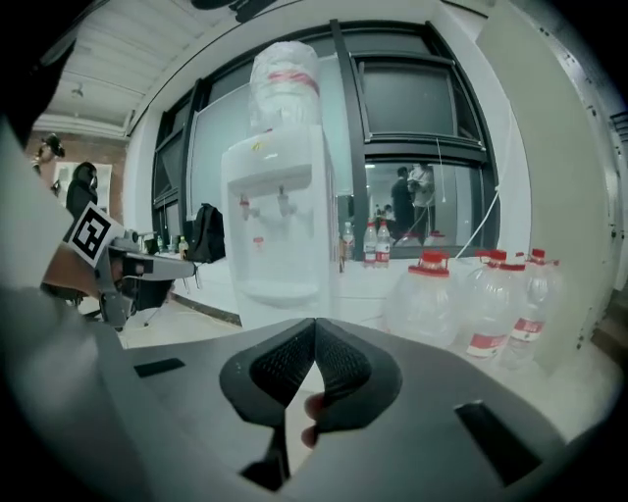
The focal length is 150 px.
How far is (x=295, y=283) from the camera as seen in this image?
37.7 centimetres

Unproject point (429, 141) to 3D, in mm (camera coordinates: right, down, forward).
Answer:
(671, -612, 632)

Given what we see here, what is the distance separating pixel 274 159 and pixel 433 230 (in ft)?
3.339

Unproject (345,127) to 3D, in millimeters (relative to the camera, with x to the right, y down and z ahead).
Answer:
(197, -748, 786)

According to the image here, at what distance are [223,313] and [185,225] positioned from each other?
41.77 inches

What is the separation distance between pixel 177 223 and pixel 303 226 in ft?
6.748

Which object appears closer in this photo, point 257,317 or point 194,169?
point 257,317

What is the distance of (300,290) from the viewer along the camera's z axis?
1.157 ft

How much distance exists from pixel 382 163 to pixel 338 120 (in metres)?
0.404

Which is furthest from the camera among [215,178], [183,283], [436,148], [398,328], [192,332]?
[215,178]

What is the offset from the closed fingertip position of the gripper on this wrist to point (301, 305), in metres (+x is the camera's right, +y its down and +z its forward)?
(-0.026, 0.098, 0.251)

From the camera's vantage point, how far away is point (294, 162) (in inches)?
11.88

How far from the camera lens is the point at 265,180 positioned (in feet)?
1.136

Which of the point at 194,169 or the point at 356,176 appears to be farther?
the point at 194,169

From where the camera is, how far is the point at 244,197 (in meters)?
0.341

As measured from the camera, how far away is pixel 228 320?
0.854 metres

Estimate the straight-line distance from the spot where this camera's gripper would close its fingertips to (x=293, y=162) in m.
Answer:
0.311

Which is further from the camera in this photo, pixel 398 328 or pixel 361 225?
pixel 361 225

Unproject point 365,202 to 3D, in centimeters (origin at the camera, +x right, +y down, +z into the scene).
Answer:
(28.5, -24.4, 79.3)

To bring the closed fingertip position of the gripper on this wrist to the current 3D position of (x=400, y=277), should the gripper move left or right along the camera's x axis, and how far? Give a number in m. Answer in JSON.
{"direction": "right", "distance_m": 0.299}

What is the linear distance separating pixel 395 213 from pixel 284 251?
0.793 metres

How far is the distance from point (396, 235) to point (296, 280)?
2.546ft

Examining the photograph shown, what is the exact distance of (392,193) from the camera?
2.769 ft

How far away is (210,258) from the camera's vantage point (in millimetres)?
941

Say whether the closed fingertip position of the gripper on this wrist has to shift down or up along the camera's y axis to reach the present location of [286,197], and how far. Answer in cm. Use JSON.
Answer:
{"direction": "up", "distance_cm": 15.9}

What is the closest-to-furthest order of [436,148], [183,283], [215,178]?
[436,148]
[183,283]
[215,178]

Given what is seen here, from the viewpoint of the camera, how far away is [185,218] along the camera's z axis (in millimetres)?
1255
